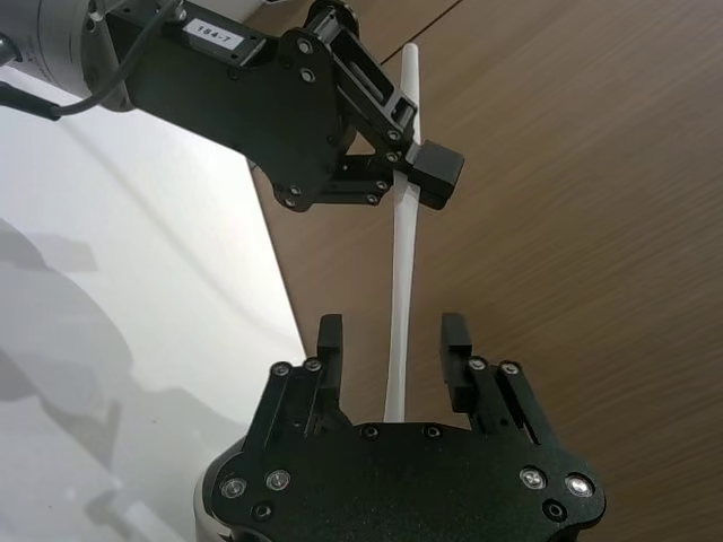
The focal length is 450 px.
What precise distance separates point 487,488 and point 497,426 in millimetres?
33

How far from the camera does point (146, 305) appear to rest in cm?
37.3

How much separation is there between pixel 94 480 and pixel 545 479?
273mm

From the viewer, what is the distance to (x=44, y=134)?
37.3 cm

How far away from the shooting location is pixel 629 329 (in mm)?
388

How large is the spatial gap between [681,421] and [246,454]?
0.375 m

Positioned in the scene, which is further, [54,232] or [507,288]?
[507,288]

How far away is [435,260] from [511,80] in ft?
0.821

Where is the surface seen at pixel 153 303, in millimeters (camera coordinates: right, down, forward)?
(-181, 28, 380)

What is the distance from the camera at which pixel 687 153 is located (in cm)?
41.4

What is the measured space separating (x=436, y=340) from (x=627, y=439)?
193 mm

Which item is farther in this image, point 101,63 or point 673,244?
point 673,244

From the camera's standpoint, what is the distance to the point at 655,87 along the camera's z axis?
1.484 ft

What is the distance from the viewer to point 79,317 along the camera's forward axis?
0.314 m

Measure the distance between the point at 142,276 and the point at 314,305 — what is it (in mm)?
241

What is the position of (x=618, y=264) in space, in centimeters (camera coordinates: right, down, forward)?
(23.7, -0.6, 41.1)

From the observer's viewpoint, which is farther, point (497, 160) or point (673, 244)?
point (497, 160)

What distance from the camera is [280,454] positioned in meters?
0.110

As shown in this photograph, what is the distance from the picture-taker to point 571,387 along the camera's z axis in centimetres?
39.6

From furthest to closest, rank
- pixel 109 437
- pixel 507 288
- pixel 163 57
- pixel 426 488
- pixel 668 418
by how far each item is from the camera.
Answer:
pixel 507 288 → pixel 668 418 → pixel 109 437 → pixel 163 57 → pixel 426 488

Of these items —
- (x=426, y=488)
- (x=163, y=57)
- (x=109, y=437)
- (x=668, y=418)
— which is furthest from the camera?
(x=668, y=418)

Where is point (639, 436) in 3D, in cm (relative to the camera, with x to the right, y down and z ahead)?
(22.5, 13.5, 35.8)

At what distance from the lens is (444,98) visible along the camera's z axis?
1.956 ft
